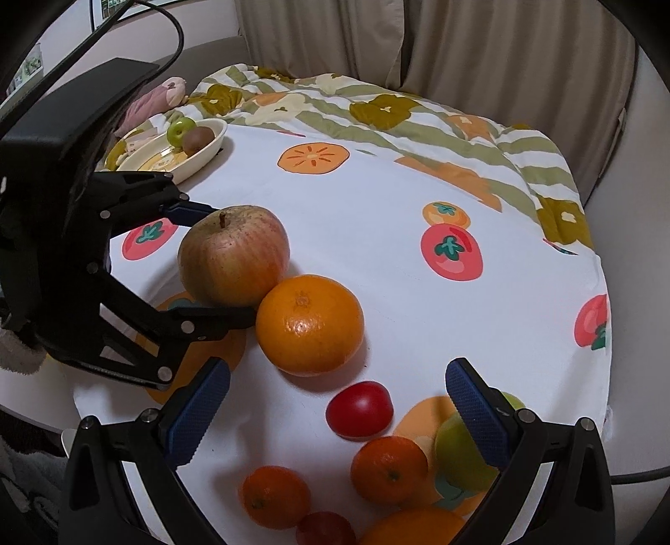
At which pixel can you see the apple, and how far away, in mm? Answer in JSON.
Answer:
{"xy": [234, 256], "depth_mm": 122}

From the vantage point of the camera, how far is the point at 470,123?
71.2cm

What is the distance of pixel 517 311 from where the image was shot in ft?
0.532

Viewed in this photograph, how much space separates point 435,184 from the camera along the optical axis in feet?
0.804

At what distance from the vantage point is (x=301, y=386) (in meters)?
0.141

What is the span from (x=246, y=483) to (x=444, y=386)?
0.124m

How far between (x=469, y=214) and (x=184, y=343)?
25.1 cm

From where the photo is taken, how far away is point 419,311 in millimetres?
166

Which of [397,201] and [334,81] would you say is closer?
[397,201]

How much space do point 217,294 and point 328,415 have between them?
0.086m

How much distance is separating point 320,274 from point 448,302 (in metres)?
0.094

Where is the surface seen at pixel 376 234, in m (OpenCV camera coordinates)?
(0.033, -0.042, 0.203)

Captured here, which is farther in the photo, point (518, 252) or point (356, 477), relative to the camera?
point (518, 252)

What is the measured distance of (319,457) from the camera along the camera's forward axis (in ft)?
0.388

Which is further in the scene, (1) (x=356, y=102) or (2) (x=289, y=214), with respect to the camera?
(1) (x=356, y=102)

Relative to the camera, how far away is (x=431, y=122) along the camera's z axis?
1.989 feet

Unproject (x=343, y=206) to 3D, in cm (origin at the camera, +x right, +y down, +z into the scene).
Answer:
(0.7, -7.2, 22.2)

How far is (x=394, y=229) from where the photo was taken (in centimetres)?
20.6
